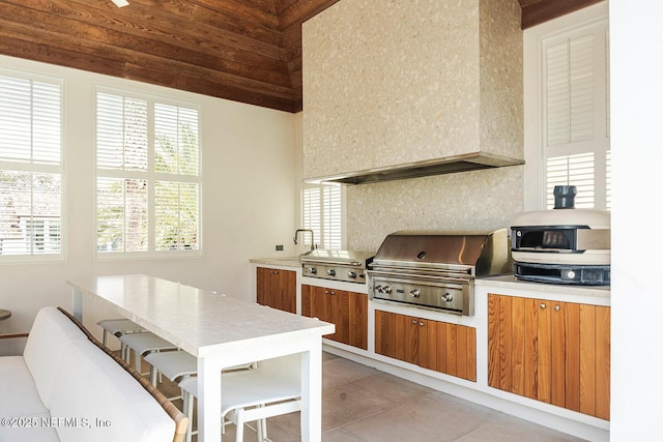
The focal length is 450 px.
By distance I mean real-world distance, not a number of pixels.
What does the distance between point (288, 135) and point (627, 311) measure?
4.60 meters

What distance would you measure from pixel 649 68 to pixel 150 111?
172 inches

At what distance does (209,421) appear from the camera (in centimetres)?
148

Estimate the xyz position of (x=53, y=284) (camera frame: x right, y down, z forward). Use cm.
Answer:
(-260, 59, 420)

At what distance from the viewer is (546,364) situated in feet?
8.90

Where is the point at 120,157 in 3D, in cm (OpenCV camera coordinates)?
(-216, -65, 459)

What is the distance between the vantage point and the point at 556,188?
2867mm

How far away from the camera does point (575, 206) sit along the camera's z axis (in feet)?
10.4

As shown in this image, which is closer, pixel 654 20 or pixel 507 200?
pixel 654 20

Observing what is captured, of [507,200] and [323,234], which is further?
[323,234]

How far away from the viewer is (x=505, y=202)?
3559 mm

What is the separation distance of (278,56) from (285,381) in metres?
4.38

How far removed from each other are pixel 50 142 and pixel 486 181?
3.96 m

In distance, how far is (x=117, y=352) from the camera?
4367 millimetres

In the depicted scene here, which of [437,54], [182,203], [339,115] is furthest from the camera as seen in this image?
[182,203]

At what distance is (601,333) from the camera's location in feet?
8.09

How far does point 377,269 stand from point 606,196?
174 cm

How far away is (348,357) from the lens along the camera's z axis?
4258 millimetres

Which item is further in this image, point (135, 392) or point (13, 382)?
point (13, 382)

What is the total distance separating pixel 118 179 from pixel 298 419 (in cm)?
311

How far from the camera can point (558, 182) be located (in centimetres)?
332

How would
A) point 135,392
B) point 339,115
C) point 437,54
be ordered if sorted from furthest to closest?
1. point 339,115
2. point 437,54
3. point 135,392

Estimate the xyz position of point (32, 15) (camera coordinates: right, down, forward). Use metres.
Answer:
(-2.62, -1.81, 3.95)
